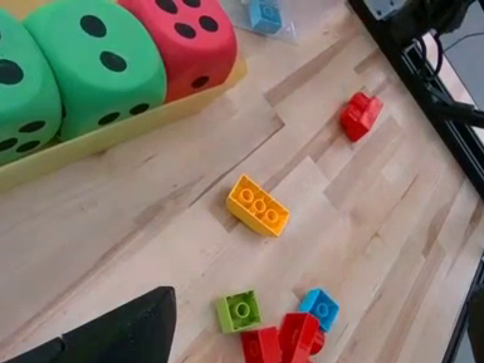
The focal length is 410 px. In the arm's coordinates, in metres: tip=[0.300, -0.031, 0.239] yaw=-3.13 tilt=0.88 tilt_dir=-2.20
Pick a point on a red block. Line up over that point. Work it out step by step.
Red block: pixel (260, 339)
Where the gripper would land: (101, 341)
Gap right in the picture: about 0.123 m
Gap up in the picture: about 0.005 m
Picture right, in the arm's axes = (cos(yaw), sin(yaw)) = (cos(-3.13), sin(-3.13)) = (-1.000, -0.012)
Picture up, in the arm's axes = (-sin(yaw), cos(yaw)) = (0.012, -1.000)
Move = gap right * picture right + gap up * picture up = 0.123 * (-1.000, -0.012) + 0.005 * (0.012, -1.000) = (-0.123, -0.006) m
New position = tip + move = (0.300, -0.031) + (-0.123, -0.006) = (0.177, -0.037) m
Length of the move = sqrt((-0.123)^2 + (-0.006)^2) = 0.123 m
Lined up before the move (within 0.02 m)? 0.123 >= 0.02, so no
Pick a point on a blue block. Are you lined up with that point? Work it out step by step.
Blue block: pixel (319, 305)
Where the gripper would land: (101, 341)
Gap right in the picture: about 0.196 m
Gap up in the picture: about 0.040 m
Picture right, in the arm's axes = (cos(yaw), sin(yaw)) = (cos(-3.13), sin(-3.13)) = (-1.000, -0.012)
Picture up, in the arm's axes = (-sin(yaw), cos(yaw)) = (0.012, -1.000)
Move = gap right * picture right + gap up * picture up = 0.196 * (-1.000, -0.012) + 0.040 * (0.012, -1.000) = (-0.196, -0.042) m
New position = tip + move = (0.300, -0.031) + (-0.196, -0.042) = (0.104, -0.073) m
Length of the move = sqrt((-0.196)^2 + (-0.042)^2) = 0.200 m
Lined up (within 0.02 m)? 0.200 >= 0.02, so no
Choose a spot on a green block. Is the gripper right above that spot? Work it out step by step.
Green block: pixel (96, 43)
Where the gripper would land: (101, 341)
Gap right in the picture: about -0.047 m
Gap up in the picture: about 0.191 m
Picture right, in the arm's axes = (cos(yaw), sin(yaw)) = (cos(-3.13), sin(-3.13)) = (-1.000, -0.012)
Picture up, in the arm's axes = (-sin(yaw), cos(yaw)) = (0.012, -1.000)
Move = gap right * picture right + gap up * picture up = -0.047 * (-1.000, -0.012) + 0.191 * (0.012, -1.000) = (0.049, -0.190) m
New position = tip + move = (0.300, -0.031) + (0.049, -0.190) = (0.349, -0.221) m
Length of the move = sqrt(0.049^2 + (-0.190)^2) = 0.196 m
Lined up (within 0.02 m)? 0.196 >= 0.02, so no
